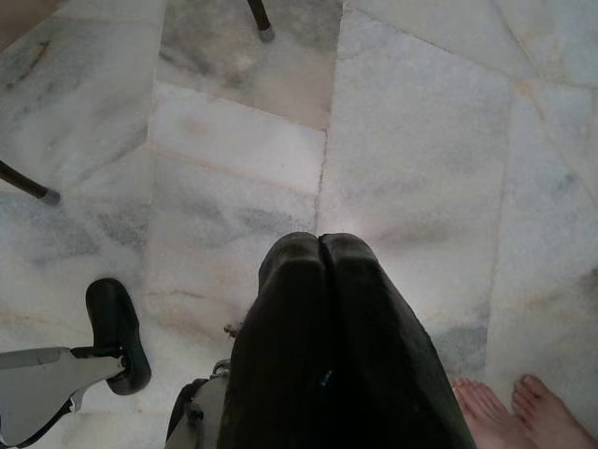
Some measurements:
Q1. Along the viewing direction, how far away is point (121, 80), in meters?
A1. 0.646 meters

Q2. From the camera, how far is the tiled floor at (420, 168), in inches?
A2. 26.0 inches

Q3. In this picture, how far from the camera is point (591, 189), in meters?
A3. 0.673 meters

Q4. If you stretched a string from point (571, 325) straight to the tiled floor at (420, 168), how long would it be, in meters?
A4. 0.382 meters

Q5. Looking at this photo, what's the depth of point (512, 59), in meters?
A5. 0.679 meters

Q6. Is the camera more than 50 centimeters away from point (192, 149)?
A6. Yes

